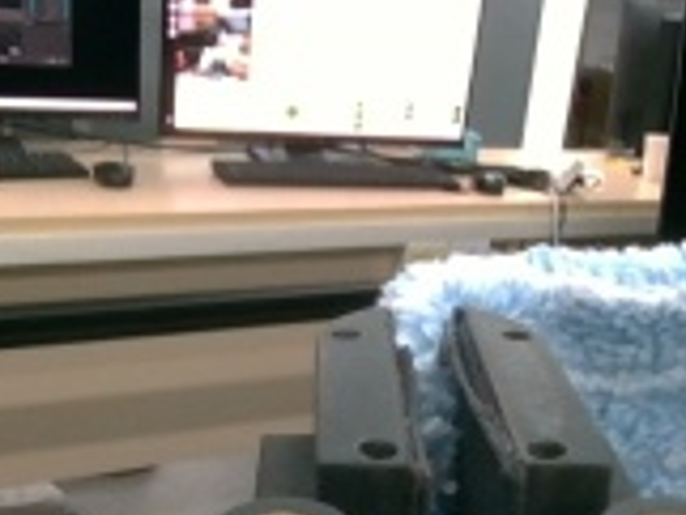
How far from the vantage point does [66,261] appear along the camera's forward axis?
125.1cm

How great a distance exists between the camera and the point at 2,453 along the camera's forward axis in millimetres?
1332

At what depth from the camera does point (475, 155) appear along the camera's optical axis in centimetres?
191.5

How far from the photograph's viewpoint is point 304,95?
5.780 ft

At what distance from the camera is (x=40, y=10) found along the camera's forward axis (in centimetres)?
156.3

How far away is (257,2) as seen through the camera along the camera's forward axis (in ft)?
5.51

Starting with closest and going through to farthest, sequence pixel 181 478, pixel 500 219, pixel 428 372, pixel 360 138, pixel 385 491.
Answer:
pixel 385 491
pixel 428 372
pixel 500 219
pixel 360 138
pixel 181 478

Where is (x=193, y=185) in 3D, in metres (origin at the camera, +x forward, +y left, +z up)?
(1.521, 0.244, 0.115)

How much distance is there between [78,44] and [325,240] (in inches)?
22.22

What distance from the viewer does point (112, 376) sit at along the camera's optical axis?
1.39 meters

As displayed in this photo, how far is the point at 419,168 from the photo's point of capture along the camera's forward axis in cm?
178.7

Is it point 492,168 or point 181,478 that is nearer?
point 492,168

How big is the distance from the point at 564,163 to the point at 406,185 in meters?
0.48

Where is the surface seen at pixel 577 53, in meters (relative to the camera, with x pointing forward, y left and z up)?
(5.165, -1.272, 1.102)

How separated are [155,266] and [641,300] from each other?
4.102ft

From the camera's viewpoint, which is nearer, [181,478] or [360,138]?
[360,138]

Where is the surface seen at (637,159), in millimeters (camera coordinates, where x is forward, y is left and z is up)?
(2199, -686, 225)

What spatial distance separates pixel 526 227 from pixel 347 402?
5.225ft

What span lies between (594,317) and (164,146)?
5.690ft

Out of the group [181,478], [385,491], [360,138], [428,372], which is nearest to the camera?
[385,491]

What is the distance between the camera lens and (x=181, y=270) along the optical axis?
135.1cm

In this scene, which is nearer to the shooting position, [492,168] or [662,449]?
[662,449]

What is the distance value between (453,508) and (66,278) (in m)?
1.24
